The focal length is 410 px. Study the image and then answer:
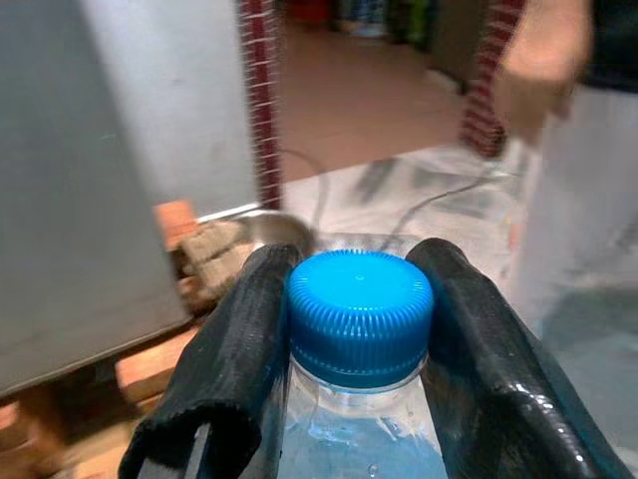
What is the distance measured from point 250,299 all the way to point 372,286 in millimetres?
23

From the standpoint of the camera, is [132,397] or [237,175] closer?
[132,397]

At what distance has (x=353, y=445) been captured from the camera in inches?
3.36

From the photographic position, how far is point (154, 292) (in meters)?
0.64

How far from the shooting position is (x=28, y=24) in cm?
37.1

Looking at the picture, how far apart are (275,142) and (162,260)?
20.94 inches

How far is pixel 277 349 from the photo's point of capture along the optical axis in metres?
0.06

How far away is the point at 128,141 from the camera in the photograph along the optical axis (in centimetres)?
47.9

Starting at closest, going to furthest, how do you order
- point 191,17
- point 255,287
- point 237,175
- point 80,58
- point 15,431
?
point 255,287 → point 80,58 → point 15,431 → point 191,17 → point 237,175

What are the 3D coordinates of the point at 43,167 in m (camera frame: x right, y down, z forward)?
(-0.307, -0.074, 0.449)

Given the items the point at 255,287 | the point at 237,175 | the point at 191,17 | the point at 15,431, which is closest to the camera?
the point at 255,287

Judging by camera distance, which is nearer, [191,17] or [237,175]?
[191,17]

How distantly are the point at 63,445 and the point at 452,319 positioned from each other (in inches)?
37.02

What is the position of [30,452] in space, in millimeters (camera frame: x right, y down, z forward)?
(-473, 358, 663)

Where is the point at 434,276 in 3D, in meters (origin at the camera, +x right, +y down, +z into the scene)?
(0.022, 0.008, 0.078)

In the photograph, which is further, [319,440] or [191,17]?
[191,17]

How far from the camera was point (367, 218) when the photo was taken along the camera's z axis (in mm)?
1265

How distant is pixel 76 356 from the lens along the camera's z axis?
0.63 m

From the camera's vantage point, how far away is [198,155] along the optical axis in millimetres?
995

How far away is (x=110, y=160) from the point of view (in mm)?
479

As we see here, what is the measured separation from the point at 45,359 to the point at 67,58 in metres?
0.45

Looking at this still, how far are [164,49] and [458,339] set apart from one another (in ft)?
3.08

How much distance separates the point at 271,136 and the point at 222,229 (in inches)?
17.97
